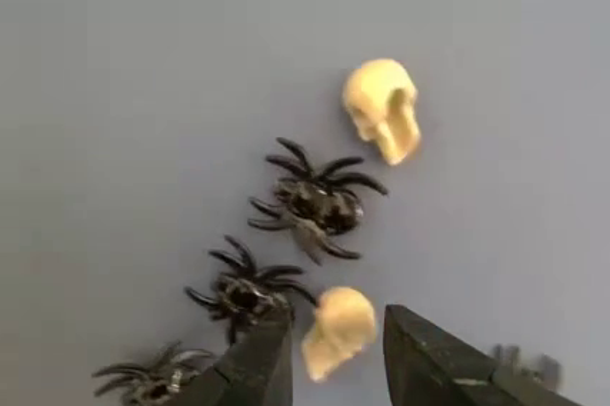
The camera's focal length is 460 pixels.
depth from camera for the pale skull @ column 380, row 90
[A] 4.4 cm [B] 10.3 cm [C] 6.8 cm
[B]
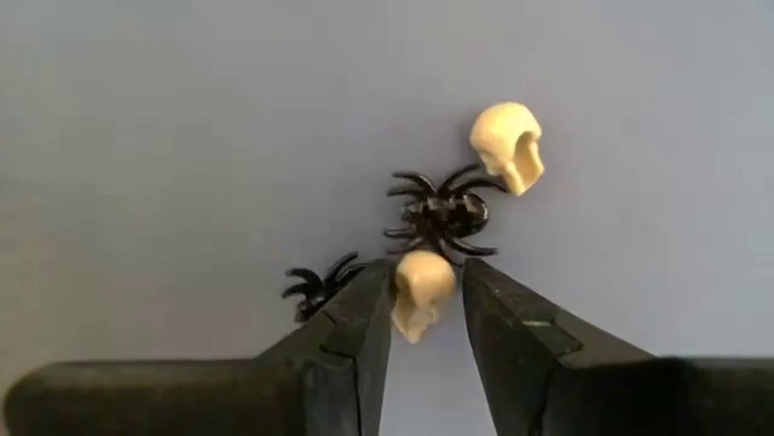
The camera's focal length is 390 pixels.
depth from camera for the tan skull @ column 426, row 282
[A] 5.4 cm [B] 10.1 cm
[B]
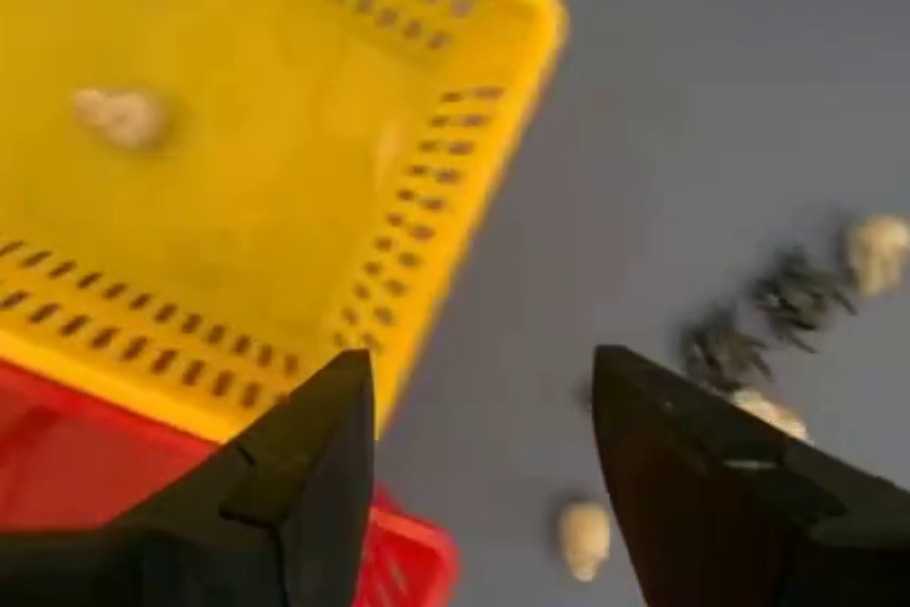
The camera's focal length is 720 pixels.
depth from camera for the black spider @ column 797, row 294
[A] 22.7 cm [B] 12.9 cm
[A]
